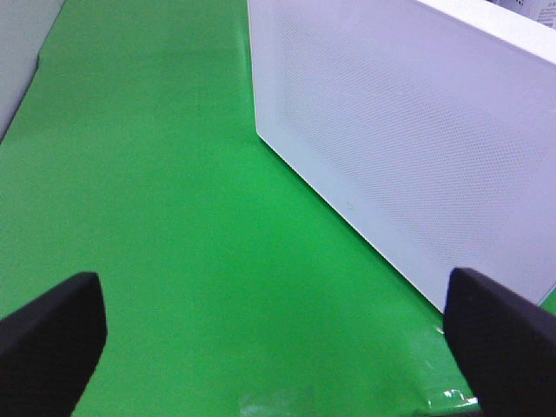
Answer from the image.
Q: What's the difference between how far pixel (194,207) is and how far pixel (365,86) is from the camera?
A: 16.4 centimetres
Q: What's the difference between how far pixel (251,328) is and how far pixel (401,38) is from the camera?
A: 11.8 centimetres
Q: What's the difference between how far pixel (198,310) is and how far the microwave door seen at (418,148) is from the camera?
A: 9.8 centimetres
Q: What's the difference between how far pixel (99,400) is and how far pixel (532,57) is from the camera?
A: 14.6 centimetres
